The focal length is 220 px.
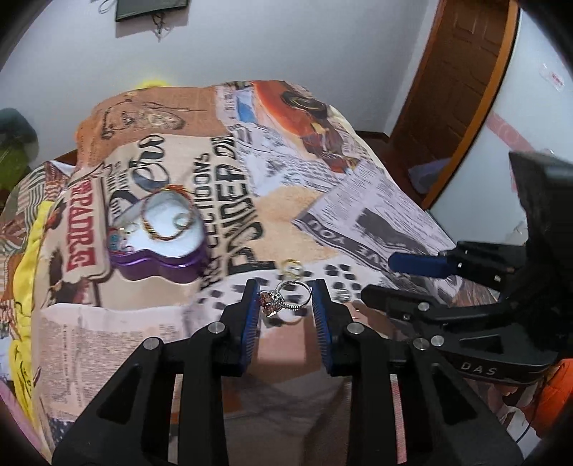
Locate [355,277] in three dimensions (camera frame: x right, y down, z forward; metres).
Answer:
(0.058, 0.040, 0.179)

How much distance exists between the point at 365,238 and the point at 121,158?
40.9 centimetres

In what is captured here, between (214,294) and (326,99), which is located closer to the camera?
(214,294)

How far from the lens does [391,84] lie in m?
1.512

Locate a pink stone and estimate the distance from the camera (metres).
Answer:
(269,303), 0.120 metres

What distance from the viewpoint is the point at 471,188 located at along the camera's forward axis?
0.850m

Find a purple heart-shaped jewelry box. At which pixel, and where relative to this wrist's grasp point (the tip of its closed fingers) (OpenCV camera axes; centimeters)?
(161, 247), offset (-10.7, -2.1, 3.6)

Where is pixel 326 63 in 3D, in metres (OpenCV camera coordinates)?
(0.280, -1.177, 1.204)

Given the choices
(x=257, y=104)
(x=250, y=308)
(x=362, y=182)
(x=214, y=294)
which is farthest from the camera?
(x=257, y=104)

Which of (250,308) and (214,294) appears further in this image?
(214,294)

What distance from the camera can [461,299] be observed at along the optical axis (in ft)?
0.666

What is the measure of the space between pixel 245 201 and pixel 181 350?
0.680 feet

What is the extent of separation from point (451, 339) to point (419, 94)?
216.4 centimetres

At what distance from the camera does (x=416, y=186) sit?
146.3 cm

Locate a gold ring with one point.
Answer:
(292, 267)

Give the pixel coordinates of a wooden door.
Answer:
(455, 82)

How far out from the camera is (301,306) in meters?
0.152

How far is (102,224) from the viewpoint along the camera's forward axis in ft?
0.610

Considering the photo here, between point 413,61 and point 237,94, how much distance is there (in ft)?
6.123

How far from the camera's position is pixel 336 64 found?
122.7 centimetres

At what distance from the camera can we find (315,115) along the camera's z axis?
57.7 cm
